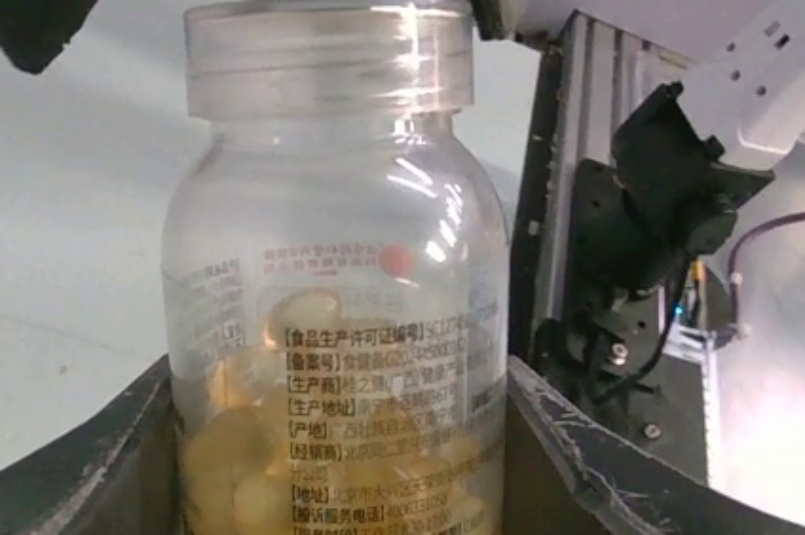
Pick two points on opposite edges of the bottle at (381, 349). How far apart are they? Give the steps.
True size ~ 4.7 cm
Edge pixels: (169, 349), (504, 349)
Apparent size = 504 - 169 = 335 px
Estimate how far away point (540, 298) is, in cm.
57.3
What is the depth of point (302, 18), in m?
0.097
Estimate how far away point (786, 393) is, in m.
0.582
